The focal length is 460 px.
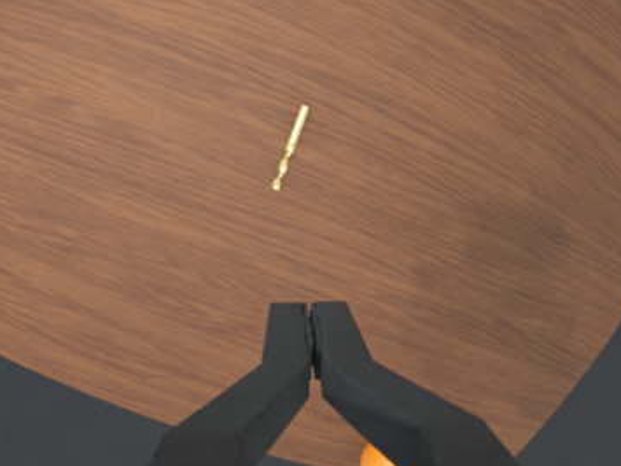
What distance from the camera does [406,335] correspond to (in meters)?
0.410

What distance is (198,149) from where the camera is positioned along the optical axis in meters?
0.334

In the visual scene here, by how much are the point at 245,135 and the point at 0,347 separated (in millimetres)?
335

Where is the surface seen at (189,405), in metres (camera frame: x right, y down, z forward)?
(-0.118, 0.172, 0.425)

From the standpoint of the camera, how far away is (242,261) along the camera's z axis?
1.215 feet

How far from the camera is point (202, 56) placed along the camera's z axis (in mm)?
308

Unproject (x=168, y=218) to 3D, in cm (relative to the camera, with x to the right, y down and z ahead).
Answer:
(-11.2, -1.2, 35.2)

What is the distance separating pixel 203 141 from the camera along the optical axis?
33.1cm

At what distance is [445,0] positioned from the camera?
304 mm

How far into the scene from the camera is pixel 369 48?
1.034 feet

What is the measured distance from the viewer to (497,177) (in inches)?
14.16

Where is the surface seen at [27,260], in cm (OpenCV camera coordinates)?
(-25.2, 2.4, 35.5)

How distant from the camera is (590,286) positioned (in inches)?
16.14
